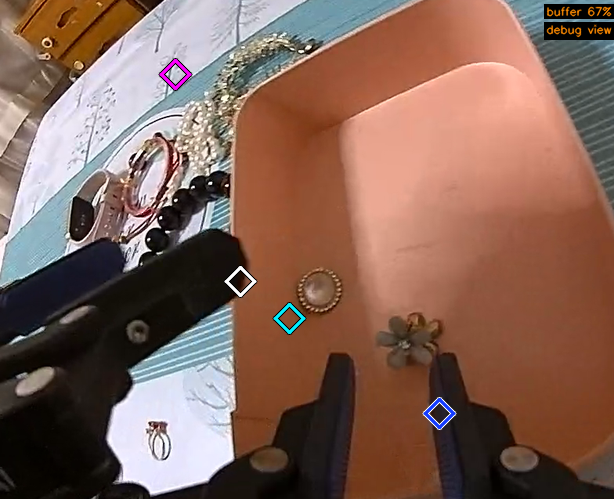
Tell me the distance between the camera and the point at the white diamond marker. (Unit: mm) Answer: Roughly 120 mm.
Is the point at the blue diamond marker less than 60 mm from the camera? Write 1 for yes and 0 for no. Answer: 0
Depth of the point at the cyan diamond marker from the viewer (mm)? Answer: About 191 mm.
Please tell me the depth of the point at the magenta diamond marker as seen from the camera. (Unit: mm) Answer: That's 382 mm.
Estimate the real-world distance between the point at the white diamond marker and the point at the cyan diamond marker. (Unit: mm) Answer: About 75 mm apart.
